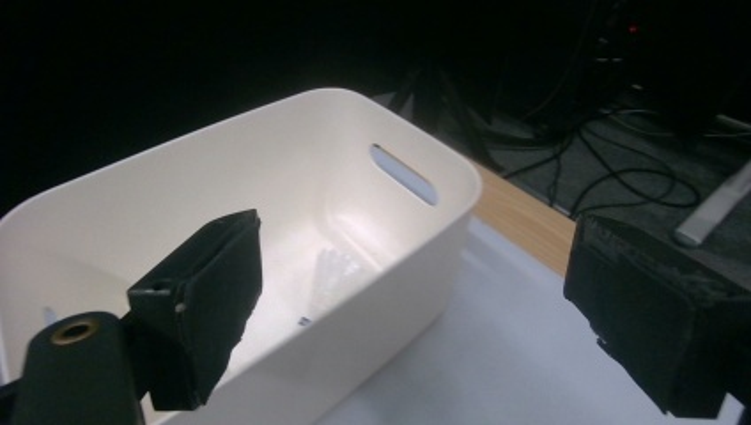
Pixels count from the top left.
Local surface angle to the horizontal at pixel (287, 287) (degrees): 1
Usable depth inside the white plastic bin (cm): 14.3
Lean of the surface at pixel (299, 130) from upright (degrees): 3
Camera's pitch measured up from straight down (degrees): 46
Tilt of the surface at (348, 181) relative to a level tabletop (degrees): 83
